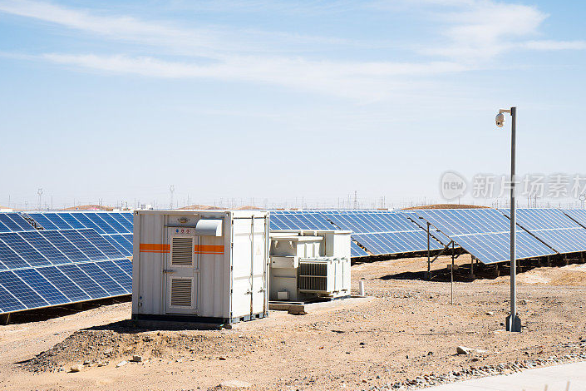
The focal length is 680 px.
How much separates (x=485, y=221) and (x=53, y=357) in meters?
28.7

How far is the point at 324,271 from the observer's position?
1980 centimetres

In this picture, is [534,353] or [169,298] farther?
[169,298]

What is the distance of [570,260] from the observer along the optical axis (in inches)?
1543

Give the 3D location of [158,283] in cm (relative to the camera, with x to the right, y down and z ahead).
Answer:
(-329, 214, 1661)

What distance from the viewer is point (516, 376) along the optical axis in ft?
37.3

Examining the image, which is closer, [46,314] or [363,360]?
[363,360]

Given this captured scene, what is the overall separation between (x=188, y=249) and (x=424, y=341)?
5.93 metres

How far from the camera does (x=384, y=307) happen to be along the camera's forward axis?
66.6 feet

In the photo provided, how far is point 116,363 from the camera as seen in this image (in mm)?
13888

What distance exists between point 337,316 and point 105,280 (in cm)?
817

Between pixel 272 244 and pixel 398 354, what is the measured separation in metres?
6.94

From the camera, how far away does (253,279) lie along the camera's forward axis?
1706 cm

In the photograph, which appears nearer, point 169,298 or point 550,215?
point 169,298

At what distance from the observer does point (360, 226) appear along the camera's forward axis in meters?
41.7

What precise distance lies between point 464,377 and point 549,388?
1437 mm

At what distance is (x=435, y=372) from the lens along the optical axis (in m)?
11.8

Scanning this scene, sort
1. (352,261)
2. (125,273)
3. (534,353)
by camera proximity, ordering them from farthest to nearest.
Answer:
(352,261) > (125,273) > (534,353)

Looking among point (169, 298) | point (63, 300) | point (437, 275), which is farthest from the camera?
point (437, 275)

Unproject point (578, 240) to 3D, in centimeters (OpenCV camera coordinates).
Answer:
(1729, 269, 4106)

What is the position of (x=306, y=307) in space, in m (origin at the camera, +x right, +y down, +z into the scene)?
(0.37, 3.13, 19.06)

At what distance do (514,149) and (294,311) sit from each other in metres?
7.13

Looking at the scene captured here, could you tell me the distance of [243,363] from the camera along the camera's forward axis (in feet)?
44.3
